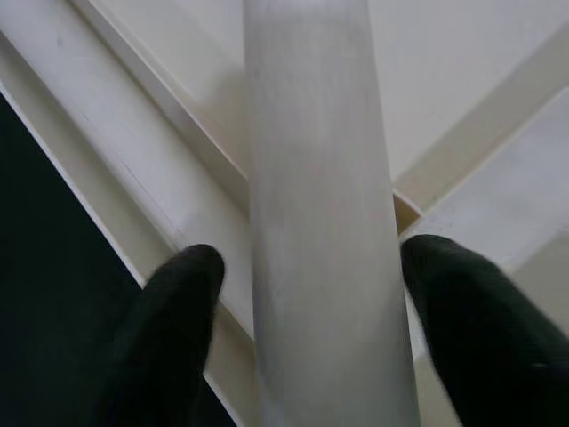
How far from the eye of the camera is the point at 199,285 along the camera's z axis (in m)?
0.082

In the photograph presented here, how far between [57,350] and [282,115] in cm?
16.7

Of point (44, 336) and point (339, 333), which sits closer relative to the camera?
point (339, 333)

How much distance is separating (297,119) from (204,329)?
54mm

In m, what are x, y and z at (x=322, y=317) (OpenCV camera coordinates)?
(0.008, 0.023, 0.080)

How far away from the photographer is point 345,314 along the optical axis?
7.9 cm

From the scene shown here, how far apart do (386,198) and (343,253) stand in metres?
0.020

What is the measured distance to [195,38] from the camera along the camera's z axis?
0.158 m

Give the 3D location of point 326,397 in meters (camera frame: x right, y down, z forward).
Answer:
(0.008, 0.039, 0.074)

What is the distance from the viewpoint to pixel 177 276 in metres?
0.080

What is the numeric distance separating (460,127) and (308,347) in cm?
10.4

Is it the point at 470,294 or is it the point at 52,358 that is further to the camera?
the point at 52,358

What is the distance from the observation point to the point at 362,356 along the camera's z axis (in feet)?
0.253

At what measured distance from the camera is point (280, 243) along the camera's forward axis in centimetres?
8.6

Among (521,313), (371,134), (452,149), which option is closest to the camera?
(521,313)

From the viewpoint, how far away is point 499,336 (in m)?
0.062

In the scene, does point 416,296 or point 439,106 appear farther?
point 439,106

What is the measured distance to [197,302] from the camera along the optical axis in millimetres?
78

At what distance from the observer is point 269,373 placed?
0.082 meters

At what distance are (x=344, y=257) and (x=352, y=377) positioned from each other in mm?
25

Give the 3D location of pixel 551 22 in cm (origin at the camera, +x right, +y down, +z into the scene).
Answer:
(9.8, -6.9, 13.3)

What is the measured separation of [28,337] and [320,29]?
0.649 ft

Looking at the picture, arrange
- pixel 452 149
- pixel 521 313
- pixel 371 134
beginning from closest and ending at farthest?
pixel 521 313 → pixel 371 134 → pixel 452 149
